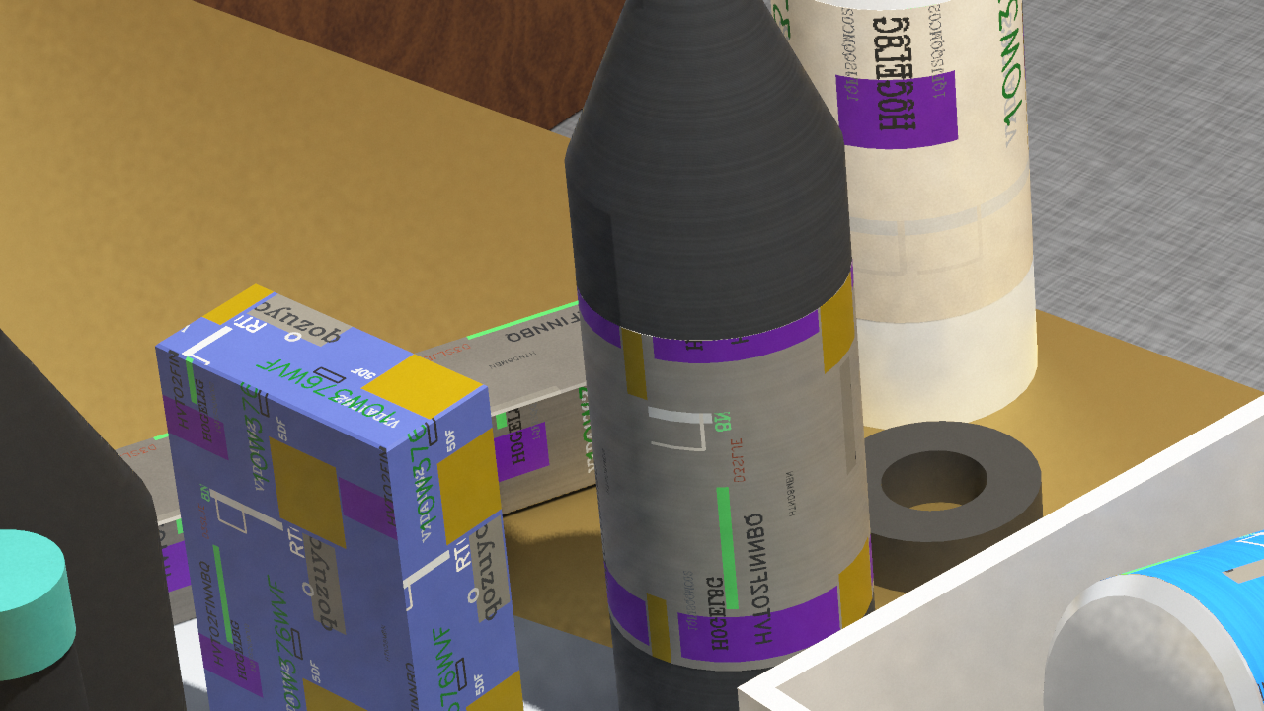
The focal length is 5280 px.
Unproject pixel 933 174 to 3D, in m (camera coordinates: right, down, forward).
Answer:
(0.091, -0.055, 1.592)

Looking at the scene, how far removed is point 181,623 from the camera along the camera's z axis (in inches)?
62.35

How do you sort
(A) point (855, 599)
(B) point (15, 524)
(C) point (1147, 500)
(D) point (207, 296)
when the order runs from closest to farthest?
(B) point (15, 524) < (C) point (1147, 500) < (A) point (855, 599) < (D) point (207, 296)

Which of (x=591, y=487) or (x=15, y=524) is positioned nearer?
(x=15, y=524)

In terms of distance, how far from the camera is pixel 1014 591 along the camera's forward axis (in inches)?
50.85

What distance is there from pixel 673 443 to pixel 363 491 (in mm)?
96

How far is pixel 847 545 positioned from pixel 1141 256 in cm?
151.0

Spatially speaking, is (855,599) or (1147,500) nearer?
(1147,500)

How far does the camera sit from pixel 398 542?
1387 mm

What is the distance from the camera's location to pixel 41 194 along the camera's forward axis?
1806 mm

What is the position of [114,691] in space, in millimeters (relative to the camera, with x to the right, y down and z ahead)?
(-118, 77, 1203)

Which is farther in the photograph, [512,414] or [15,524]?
[512,414]

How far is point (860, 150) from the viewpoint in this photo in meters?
1.590

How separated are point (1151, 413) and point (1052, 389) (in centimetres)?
3.4

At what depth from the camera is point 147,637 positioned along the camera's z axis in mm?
1210

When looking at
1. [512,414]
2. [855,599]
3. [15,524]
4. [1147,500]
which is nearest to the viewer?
[15,524]

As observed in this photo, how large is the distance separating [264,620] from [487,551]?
7.3cm

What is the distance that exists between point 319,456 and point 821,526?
15.1cm

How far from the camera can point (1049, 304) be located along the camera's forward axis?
292.6 cm

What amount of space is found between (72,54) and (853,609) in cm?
51.3

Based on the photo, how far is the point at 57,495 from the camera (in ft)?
3.893

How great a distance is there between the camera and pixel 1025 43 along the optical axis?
3.172 metres

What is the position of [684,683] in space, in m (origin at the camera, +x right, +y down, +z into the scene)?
(0.015, 0.092, 1.481)
